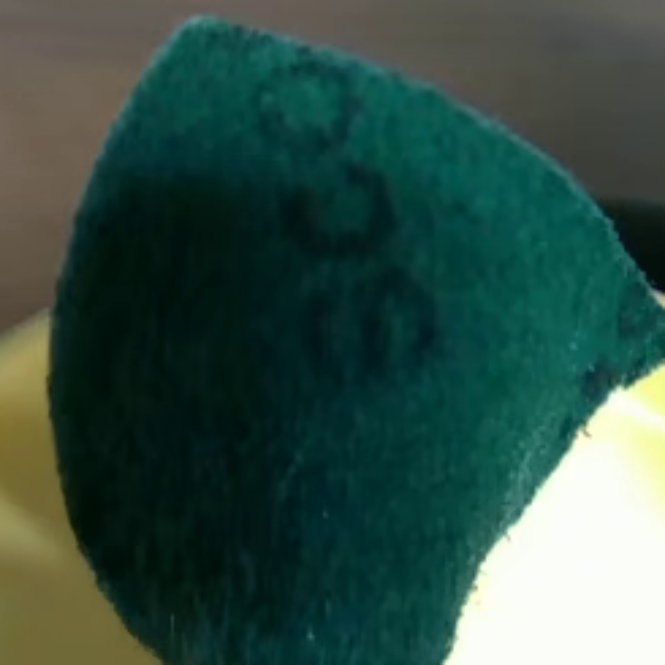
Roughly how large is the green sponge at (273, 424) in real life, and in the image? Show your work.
Physical span ~ 5.2 cm
Edge pixels: (136, 633), (476, 116)
Apparent span = sqrt((476 - 136)**2 + (633 - 116)**2) = 619 px
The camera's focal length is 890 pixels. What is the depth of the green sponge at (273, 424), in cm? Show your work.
Depth = focal length * physical span / apparent span = 890 * 5.2 / 619 = 7.5 cm
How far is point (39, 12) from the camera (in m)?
0.229
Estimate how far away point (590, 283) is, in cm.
7.8
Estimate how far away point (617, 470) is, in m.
0.164
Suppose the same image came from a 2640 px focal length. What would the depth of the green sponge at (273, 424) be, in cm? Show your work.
Depth = focal length * physical span / apparent span = 2640 * 5.2 / 619 = 22.2 cm
